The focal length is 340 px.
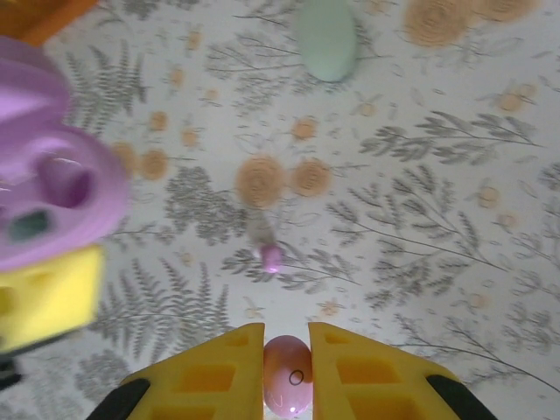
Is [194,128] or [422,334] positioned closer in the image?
[422,334]

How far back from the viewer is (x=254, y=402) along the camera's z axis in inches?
2.45

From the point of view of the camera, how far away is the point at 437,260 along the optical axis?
0.228 m

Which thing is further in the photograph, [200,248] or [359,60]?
[200,248]

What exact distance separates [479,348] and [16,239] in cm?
25.0

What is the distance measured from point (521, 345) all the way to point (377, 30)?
232 mm

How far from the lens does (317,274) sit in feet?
0.836

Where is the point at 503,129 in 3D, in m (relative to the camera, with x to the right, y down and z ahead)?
(0.143, -0.052, 0.218)

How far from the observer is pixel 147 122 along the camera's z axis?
12.40 inches

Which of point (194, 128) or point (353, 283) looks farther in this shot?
point (194, 128)

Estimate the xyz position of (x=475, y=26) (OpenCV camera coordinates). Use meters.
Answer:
(0.129, -0.123, 0.226)

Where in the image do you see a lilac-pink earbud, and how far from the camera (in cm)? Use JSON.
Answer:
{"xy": [287, 375], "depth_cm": 8.9}

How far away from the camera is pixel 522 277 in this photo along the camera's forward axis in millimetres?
211

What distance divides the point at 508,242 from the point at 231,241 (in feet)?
0.644

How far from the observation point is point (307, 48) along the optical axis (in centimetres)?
23.9

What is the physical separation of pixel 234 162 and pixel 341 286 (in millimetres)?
131

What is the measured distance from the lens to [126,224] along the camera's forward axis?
0.317 m

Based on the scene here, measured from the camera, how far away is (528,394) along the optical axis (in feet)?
0.678

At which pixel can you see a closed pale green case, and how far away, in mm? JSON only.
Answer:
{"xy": [325, 39], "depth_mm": 235}
